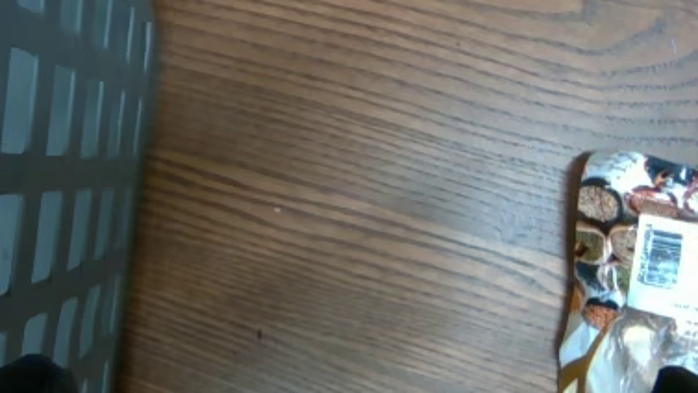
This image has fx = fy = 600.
How far back from the lens is pixel x=639, y=264?
1) 494 millimetres 2) 253 millimetres
Answer:
2)
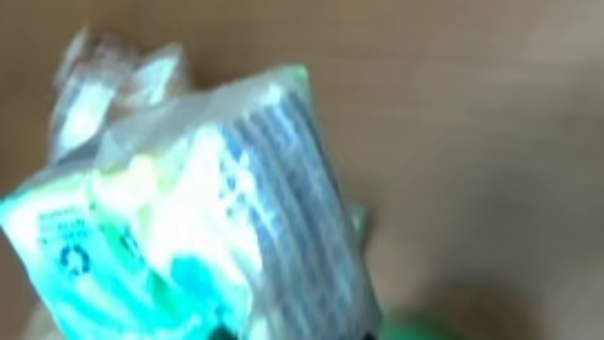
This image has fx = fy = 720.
How far back from the lens is pixel x=240, y=290?
1) 129 millimetres 2) 81 millimetres 3) 327 millimetres 4) 205 millimetres
Answer:
2)
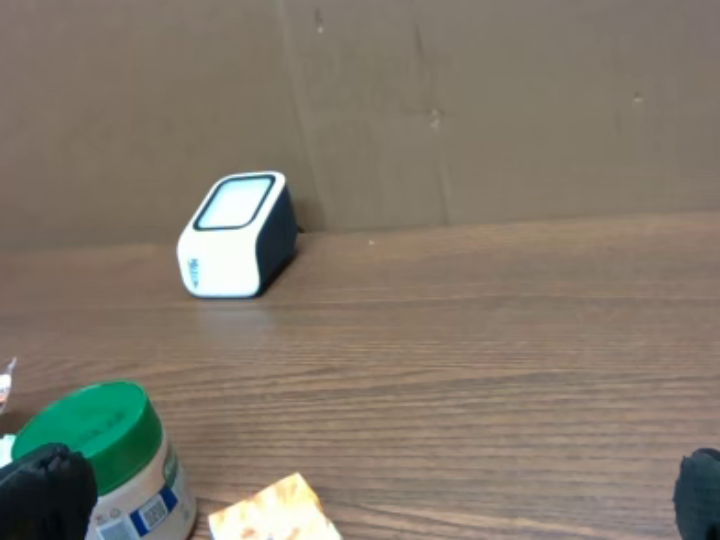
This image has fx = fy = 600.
How far back from the lens is pixel x=155, y=388?
1) 312 millimetres 2) 480 millimetres 3) 132 millimetres 4) 203 millimetres
Answer:
2)
